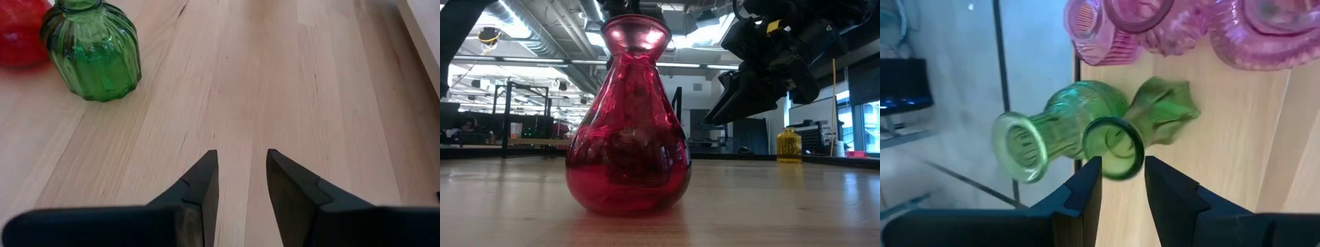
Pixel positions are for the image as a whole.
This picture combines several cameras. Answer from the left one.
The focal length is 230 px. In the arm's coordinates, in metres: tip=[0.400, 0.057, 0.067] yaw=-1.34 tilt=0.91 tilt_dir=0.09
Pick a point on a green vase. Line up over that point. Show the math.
Green vase: at (93, 55)
Spot straight below the gripper: (217, 196)
Gap right in the image ~ -0.096 m
Gap up in the image ~ 0.078 m
Image right, in the arm's axes = (cos(yaw), sin(yaw)) = (cos(-1.34), sin(-1.34)) = (0.229, -0.973)
Image up, in the arm's axes = (-sin(yaw), cos(yaw)) = (0.973, 0.229)
Move = gap right * image right + gap up * image up = -0.096 * (0.229, -0.973) + 0.078 * (0.973, 0.229) = (0.054, 0.111) m
Target = tip + move = (0.400, 0.057) + (0.054, 0.111) = (0.454, 0.168) m
Distance to move = sqrt(0.054**2 + 0.111**2) = 0.123 m
Lined up before moving (within 0.02 m)? 0.123 >= 0.02, so no
